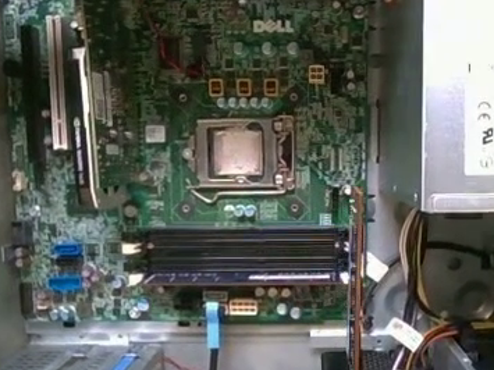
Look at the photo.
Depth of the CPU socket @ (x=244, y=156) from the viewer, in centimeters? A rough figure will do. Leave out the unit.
37
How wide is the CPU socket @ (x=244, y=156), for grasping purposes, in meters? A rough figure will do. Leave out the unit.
0.07
